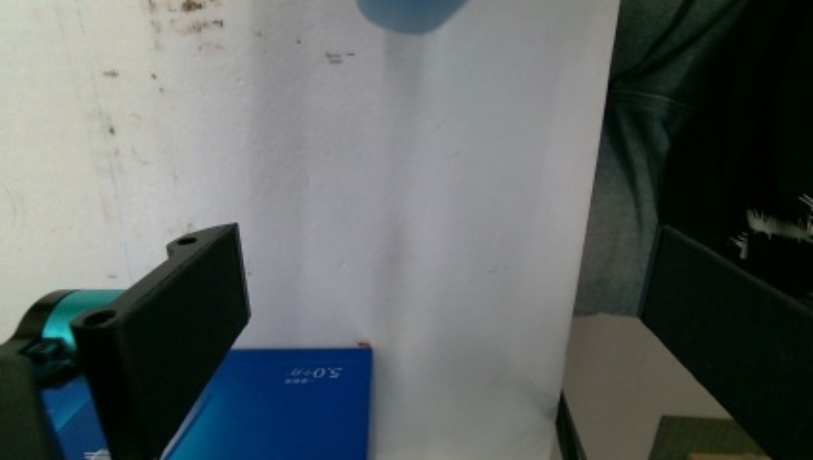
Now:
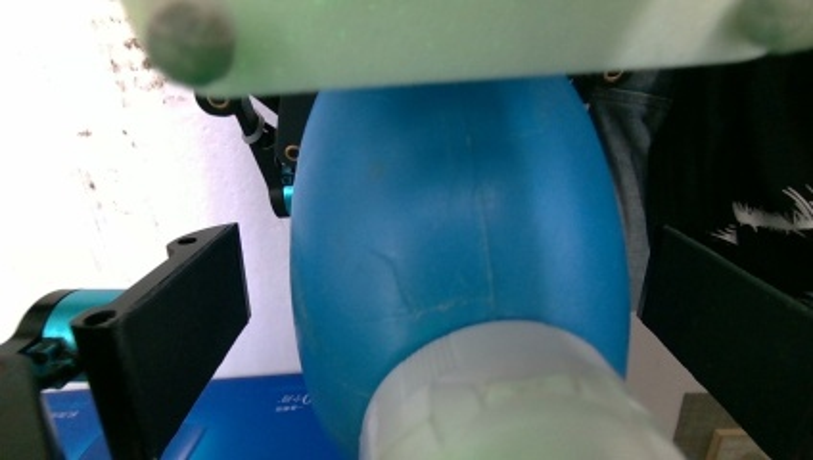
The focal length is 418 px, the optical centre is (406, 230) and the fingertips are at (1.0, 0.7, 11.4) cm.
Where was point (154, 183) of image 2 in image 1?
[178, 133]
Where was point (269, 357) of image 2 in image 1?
[282, 329]
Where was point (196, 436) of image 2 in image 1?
[200, 403]
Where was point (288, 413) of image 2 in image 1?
[297, 385]
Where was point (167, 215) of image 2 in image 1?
[187, 169]
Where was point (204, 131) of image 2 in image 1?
[237, 83]
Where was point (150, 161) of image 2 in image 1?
[177, 110]
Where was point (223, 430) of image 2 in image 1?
[231, 399]
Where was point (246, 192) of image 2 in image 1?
[274, 152]
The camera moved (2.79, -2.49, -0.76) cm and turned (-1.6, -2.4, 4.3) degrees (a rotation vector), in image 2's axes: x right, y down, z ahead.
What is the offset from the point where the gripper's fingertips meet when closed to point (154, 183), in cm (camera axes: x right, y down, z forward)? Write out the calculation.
In image 1: (178, 133)
Lens distortion: small
Corrected for the turn = (178, 133) rotated by (1.6, 2.4, -4.3) degrees = (192, 139)
Parallax in y = 139 - 183 = -44 px
Pixels from centre = 139 - 230 = -91 px
Depth = (focal length * move down - pixels from centre * move ahead) / parallax = (418 * (-2.49) - (-91) * (-0.76)) / (-44) = (-1040.82 - 69.16) / (-44) = -1109.98 / (-44) = 25.2 cm
Right of the camera: about -15.4 cm
Down from the camera: about -2.9 cm
Offset = (right, down, depth) - fingertips = (-15.4, -2.9, 25.2) - (1.0, 0.7, 11.4) = (-16.4, -3.6, 13.8) cm
If I closed now, would that point be between the fingertips? no
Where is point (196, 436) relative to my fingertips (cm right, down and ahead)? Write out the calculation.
In image 1: (200, 403)
Lens distortion: small
Corrected for the turn = (200, 403) rotated by (1.6, 2.4, -4.3) degrees = (236, 400)
Parallax in x = 236 - 196 = 40 px
Pixels from centre = 236 - 406 = -170 px
Depth = (focal length * move right - pixels from centre * move ahead) / parallax = (418 * 2.79 - (-170) * (-0.76)) / 40 = (1166.22 - 129.2) / 40 = 1037.02 / 40 = 25.9 cm
Right of the camera: about -13.1 cm
Down from the camera: about 12.9 cm
Offset = (right, down, depth) - fingertips = (-13.1, 12.9, 25.9) - (1.0, 0.7, 11.4) = (-14.1, 12.2, 14.5) cm
If I closed now, would that point be between the fingertips? no
